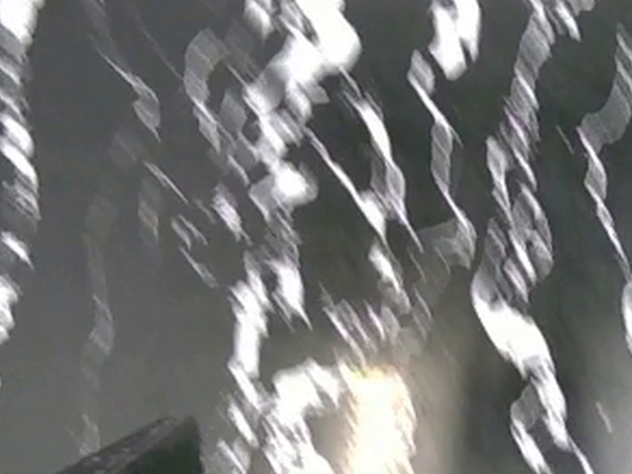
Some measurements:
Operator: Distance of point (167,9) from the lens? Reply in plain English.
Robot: Seen from the camera, point (167,9) lies at a depth of 35.3 centimeters.
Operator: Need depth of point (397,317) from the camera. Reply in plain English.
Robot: The estimated depth of point (397,317) from the camera is 31.1 centimeters.
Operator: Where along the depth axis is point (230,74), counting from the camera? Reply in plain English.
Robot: Measured from the camera, point (230,74) is 34.2 centimeters away.
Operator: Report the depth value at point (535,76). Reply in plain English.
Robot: The distance from the camera to point (535,76) is 31.0 centimeters.
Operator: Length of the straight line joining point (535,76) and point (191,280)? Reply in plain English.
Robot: Measured in 3D, the distance from point (535,76) to point (191,280) is 15.0 centimeters.
